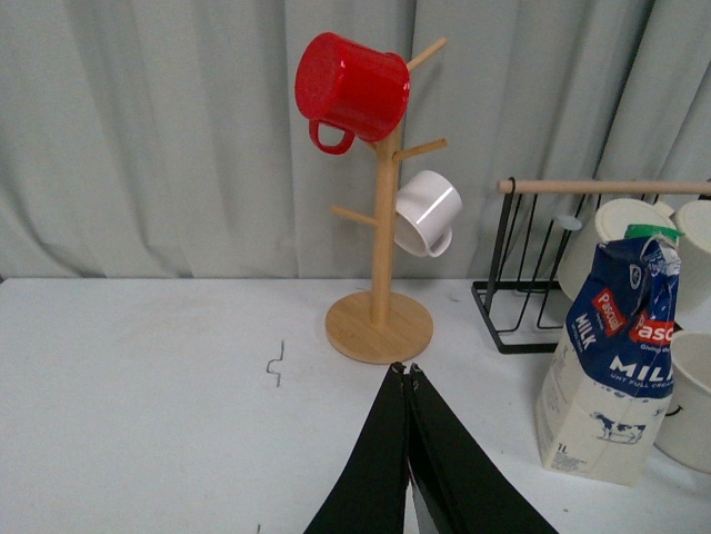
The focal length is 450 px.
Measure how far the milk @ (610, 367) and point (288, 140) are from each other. I'd say 38 cm.
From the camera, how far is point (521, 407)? Around 43 cm.
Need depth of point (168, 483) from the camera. About 36 cm.
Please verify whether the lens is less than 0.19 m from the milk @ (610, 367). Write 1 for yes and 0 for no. 0
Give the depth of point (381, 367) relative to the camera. Depth: 47 cm.
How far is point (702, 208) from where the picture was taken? 43 cm, roughly.
